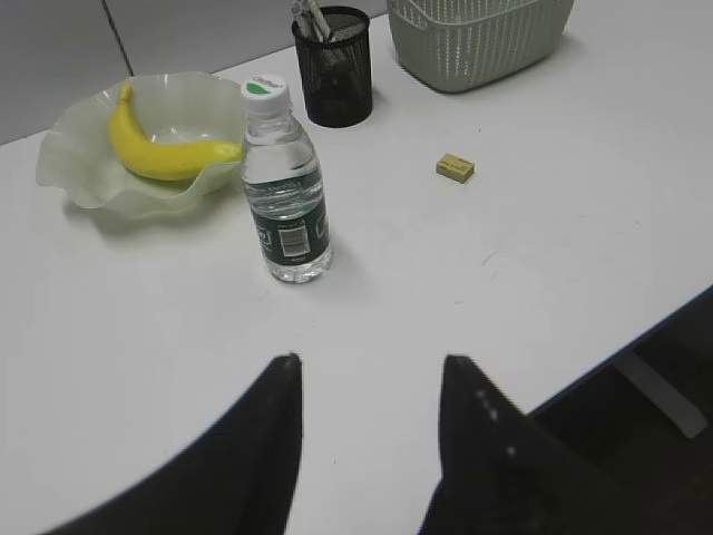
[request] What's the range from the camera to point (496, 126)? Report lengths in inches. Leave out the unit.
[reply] 23.0
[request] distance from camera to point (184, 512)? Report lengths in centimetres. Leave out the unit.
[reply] 6.4
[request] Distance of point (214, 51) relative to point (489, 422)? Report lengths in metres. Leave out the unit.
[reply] 0.685
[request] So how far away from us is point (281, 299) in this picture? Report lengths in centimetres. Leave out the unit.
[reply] 44.3
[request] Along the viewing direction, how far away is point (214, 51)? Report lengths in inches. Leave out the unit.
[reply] 27.0
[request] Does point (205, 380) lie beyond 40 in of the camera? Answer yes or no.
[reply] No.
